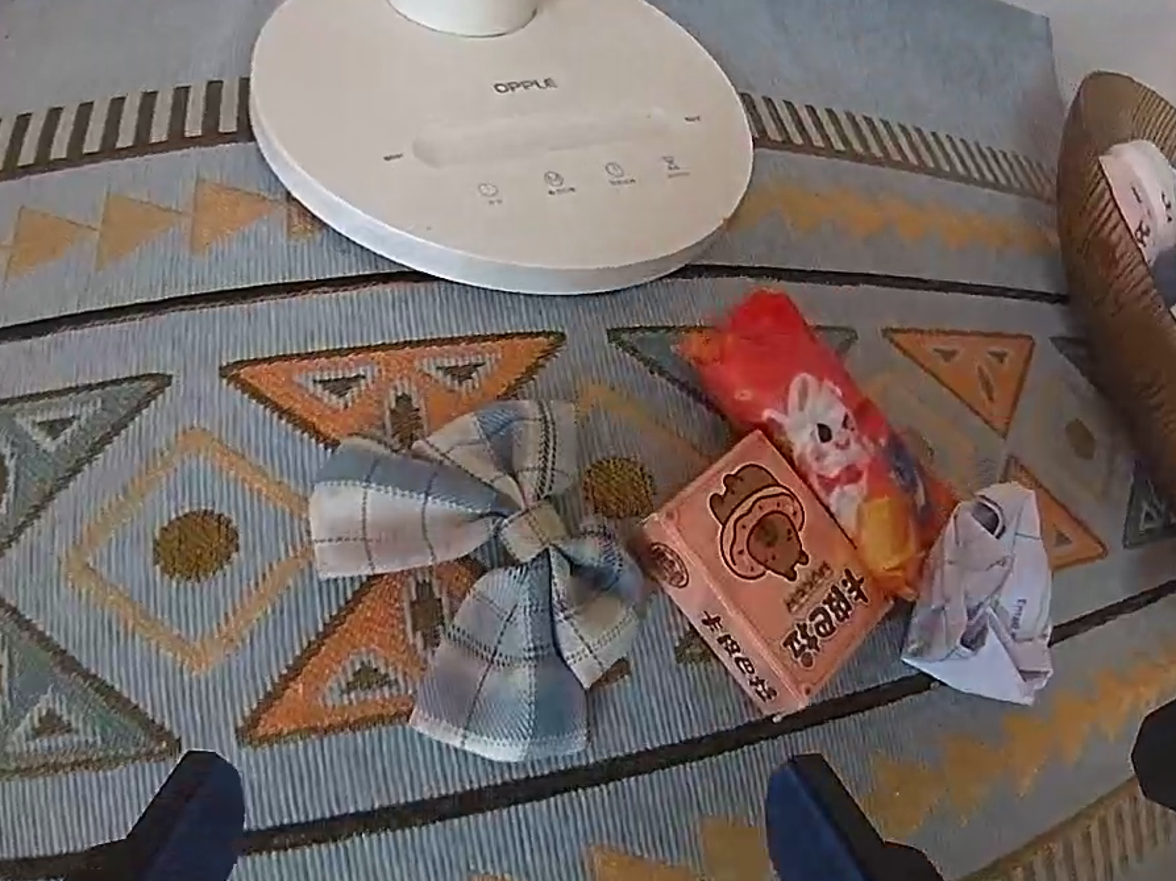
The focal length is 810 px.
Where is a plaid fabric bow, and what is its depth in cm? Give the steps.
Position in the image: (545, 622)
Opposite edges: (424, 440), (555, 756)
Size in pixels = sqrt((555 - 424)^2 + (756 - 440)^2) = 342 px
Physical size ≈ 7.5 cm
Depth = focal length * physical size / size in pixels = 810 * 7.5 / 342 = 17.8 cm
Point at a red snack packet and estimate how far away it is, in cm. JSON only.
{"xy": [765, 366], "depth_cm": 19.0}
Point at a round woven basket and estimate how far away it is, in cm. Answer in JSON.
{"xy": [1160, 390], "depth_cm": 19.7}
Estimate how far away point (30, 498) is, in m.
0.17
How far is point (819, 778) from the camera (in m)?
0.10
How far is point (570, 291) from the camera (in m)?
0.21
